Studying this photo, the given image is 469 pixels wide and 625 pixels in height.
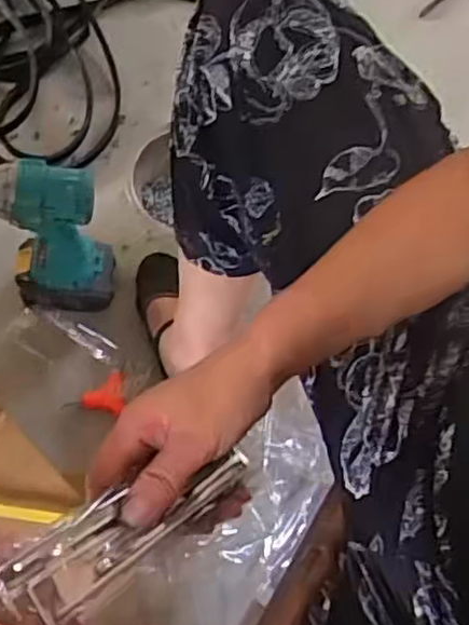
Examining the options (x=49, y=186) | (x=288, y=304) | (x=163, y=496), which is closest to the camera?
(x=163, y=496)

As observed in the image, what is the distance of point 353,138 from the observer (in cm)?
59.9

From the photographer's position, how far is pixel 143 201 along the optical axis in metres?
0.989

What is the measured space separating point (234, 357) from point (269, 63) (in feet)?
0.849

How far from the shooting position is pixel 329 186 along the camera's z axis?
0.550m

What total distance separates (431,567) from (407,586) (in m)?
0.035

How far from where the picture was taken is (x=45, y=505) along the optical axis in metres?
0.679

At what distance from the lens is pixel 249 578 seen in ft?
2.637

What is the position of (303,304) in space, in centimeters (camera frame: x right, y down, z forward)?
(3.9, -0.4, 42.8)

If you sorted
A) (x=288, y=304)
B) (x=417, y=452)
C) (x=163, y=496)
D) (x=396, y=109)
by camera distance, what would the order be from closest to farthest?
1. (x=163, y=496)
2. (x=288, y=304)
3. (x=417, y=452)
4. (x=396, y=109)

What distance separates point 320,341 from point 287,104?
8.33 inches

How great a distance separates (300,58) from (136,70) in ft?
1.994

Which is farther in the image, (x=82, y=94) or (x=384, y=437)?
(x=82, y=94)

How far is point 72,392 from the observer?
2.932ft

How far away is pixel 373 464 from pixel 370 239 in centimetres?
18.1

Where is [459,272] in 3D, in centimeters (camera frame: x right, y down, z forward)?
(14.1, -2.5, 47.8)

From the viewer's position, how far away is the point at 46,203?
2.342ft

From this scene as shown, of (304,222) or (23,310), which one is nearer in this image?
(304,222)

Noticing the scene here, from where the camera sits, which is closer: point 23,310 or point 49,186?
point 49,186

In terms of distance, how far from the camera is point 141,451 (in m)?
0.402

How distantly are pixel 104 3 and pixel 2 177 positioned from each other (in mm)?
552

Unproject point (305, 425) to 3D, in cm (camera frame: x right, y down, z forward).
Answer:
(8.1, 13.3, 84.5)

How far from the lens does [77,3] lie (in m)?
1.129
